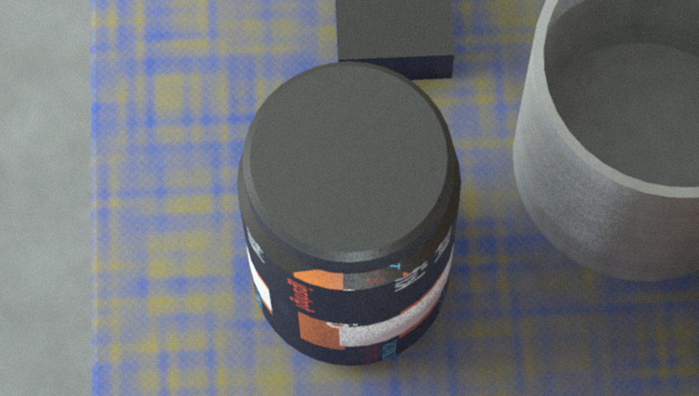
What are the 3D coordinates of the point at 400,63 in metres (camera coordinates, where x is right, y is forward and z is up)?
(0.016, 0.667, 0.042)

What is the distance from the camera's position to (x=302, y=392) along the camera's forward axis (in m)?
0.65

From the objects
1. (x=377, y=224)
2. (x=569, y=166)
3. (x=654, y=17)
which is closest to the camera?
(x=377, y=224)

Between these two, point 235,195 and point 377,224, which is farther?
point 235,195

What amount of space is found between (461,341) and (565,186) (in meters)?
0.07

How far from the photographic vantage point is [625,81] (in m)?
0.68

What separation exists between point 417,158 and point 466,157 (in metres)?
0.12

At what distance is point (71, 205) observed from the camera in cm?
157.3

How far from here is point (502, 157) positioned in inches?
26.46

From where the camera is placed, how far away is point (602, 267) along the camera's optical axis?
654mm

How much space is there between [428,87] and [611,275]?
85 millimetres

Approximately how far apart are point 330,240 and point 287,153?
1.05 inches

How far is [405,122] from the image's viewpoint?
21.94 inches

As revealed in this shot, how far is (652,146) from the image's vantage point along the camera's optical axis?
2.193 feet

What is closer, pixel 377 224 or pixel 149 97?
pixel 377 224

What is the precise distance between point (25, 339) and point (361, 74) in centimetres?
101.7

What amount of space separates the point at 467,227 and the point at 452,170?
112mm

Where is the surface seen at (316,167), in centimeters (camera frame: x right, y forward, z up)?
(-0.9, 55.4, 0.8)

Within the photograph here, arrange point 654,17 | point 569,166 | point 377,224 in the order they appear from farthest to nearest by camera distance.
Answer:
point 654,17 > point 569,166 > point 377,224

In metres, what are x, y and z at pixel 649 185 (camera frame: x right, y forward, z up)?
(0.082, 0.581, 0.004)

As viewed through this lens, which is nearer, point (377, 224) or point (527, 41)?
point (377, 224)

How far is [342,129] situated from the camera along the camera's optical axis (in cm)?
55.7

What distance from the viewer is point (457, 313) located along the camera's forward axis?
0.66m
